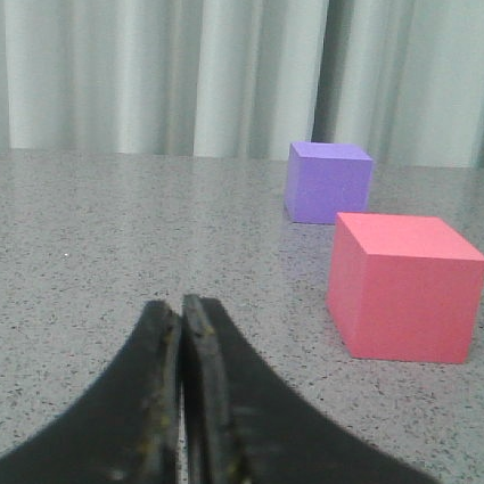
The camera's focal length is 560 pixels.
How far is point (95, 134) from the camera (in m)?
0.737
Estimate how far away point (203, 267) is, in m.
0.395
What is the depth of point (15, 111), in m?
0.689
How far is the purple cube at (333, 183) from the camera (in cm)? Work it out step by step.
Actual span ≈ 6.9 cm
Endpoints: (288, 181), (369, 185)
Span in the image = √((369 − 288)² + (185 − 181)²) = 81 px
Depth = focal length × actual span / span in the image = 560 × 6.9 / 81 = 47.7 cm
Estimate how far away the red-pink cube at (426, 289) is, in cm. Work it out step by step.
Actual span ≈ 8.2 cm
Endpoints: (329, 282), (481, 293)
Span in the image = √((481 − 329)² + (293 − 282)²) = 152 px
Depth = focal length × actual span / span in the image = 560 × 8.2 / 152 = 30.2 cm
